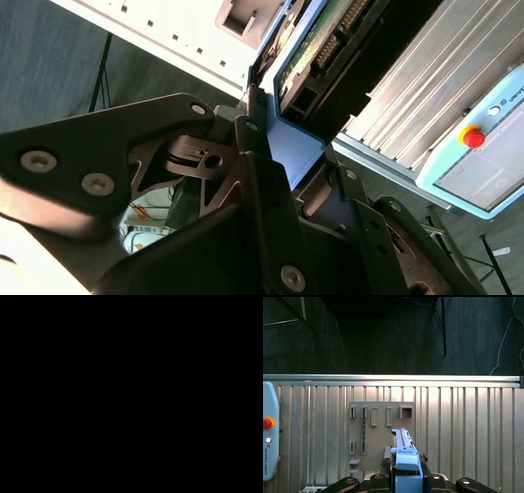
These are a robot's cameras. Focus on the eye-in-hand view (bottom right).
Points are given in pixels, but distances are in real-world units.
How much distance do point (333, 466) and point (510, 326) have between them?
1.65 metres

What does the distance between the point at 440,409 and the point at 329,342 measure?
1194mm

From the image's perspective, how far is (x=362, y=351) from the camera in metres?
1.34

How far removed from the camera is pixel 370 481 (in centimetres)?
10.2

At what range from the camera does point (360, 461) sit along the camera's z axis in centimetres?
49.9

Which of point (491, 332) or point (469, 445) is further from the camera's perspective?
point (491, 332)

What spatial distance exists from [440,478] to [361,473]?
46.2cm

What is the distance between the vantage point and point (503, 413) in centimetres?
51.4

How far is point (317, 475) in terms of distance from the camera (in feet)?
1.68

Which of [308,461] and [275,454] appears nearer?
[275,454]

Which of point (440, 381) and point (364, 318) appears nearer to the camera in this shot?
point (440, 381)

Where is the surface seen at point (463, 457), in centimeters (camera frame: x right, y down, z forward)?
(22.5, 19.6, 51.2)

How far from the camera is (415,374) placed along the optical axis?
133.0cm

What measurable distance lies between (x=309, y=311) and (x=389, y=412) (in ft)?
4.44

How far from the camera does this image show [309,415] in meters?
0.52

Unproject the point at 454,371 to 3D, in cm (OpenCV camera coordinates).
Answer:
(49.9, -20.5, 132.6)

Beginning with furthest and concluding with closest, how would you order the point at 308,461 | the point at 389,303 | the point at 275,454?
the point at 389,303 > the point at 308,461 > the point at 275,454

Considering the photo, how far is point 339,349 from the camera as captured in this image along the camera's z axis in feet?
4.42

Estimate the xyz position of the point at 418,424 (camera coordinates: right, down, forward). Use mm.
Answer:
(81, 88, 515)

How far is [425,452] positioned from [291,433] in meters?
0.43

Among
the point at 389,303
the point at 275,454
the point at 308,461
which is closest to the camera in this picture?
the point at 275,454

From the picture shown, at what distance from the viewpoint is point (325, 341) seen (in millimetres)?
1350

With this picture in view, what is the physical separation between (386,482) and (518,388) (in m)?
0.59
